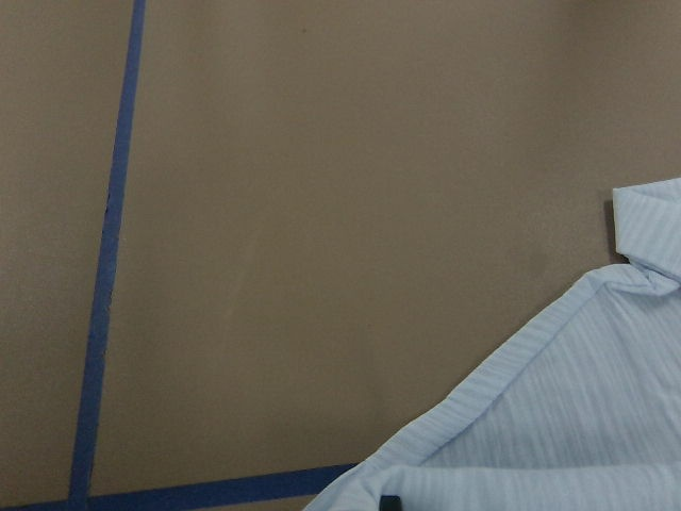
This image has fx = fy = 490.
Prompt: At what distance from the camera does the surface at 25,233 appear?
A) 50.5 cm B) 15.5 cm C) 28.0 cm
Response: C

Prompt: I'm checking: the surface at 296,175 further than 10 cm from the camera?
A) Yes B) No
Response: A

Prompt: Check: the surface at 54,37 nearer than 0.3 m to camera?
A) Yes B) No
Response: B

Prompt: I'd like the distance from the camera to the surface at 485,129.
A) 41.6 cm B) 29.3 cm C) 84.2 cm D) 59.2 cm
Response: B

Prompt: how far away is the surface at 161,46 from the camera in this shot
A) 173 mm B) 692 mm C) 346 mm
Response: C

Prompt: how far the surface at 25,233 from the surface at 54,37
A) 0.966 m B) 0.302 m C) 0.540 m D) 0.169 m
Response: D

